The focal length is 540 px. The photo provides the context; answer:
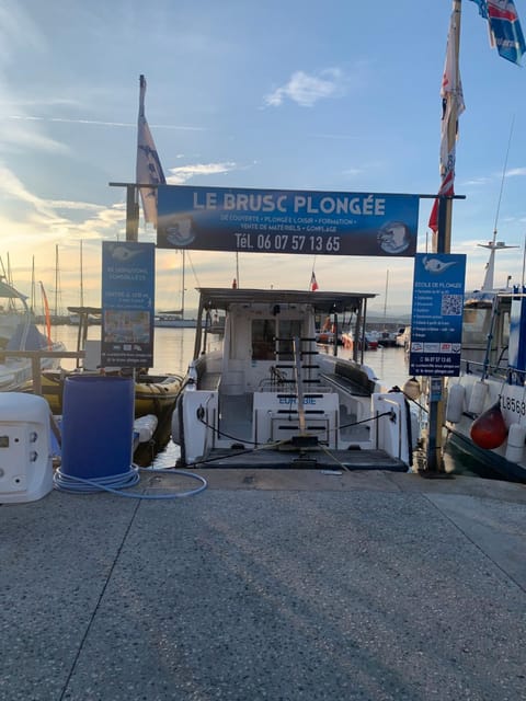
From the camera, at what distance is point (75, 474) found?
5.01m

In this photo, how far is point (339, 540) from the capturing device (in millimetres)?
3982

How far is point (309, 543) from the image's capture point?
3904mm

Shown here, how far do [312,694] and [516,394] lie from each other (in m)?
8.19

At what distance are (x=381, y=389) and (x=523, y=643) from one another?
235 inches

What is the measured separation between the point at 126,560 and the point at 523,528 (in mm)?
3200

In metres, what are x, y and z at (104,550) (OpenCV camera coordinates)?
(-1.09, 1.38, 3.71)

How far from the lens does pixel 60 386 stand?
12516mm

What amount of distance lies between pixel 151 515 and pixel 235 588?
1.39 m

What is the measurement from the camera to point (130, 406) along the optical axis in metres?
5.27

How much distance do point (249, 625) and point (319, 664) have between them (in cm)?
45

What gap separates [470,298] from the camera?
13633 millimetres

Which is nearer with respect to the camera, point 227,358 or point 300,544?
point 300,544

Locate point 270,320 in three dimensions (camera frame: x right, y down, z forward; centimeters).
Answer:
(15, -63, 1120)

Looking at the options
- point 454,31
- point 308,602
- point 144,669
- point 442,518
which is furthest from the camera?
point 454,31

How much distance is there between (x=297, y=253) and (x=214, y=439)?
303 cm

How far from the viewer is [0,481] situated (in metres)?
4.54

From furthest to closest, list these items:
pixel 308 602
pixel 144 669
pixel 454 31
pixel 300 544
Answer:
pixel 454 31
pixel 300 544
pixel 308 602
pixel 144 669

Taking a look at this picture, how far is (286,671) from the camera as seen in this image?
8.18 feet

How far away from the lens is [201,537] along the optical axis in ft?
13.0

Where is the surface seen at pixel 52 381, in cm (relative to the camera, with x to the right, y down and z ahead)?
(-501, 74, 1280)

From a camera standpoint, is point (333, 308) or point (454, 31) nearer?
point (454, 31)

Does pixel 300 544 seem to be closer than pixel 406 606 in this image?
No
